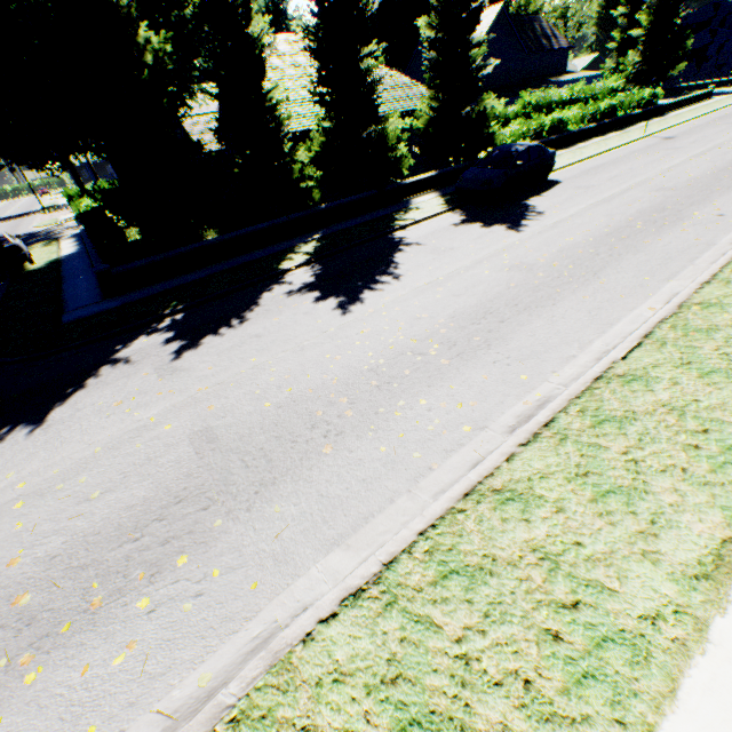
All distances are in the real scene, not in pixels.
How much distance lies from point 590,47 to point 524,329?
107 m

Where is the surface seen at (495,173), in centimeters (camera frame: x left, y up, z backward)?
(-501, 743, -1412)

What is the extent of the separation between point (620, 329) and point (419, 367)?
134 inches

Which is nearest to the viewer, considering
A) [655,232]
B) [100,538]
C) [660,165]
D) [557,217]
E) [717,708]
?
[717,708]

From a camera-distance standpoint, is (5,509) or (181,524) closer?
(181,524)

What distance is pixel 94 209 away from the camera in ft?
56.5

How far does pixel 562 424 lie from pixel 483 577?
7.14 feet

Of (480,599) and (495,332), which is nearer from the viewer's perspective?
(480,599)

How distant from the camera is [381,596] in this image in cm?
318

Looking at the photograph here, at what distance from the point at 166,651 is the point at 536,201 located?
15.7m

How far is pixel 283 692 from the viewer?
2.74 m

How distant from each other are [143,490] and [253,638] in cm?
261

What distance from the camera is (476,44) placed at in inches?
674

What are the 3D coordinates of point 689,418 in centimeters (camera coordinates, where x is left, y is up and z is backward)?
(-375, -60, -425)

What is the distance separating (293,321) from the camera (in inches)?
325

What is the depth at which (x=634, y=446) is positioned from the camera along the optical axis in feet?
13.3

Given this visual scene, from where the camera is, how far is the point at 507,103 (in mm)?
45688

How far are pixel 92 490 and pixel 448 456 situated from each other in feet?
15.5

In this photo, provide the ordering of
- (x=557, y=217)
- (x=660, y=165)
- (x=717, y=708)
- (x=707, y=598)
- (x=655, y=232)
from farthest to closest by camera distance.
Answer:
(x=660, y=165) → (x=557, y=217) → (x=655, y=232) → (x=707, y=598) → (x=717, y=708)

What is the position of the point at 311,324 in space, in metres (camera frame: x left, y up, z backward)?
(1.19, 0.91, -8.02)

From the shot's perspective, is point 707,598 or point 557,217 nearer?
point 707,598

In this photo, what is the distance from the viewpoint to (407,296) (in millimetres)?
8422

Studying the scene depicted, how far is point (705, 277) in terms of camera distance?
270 inches
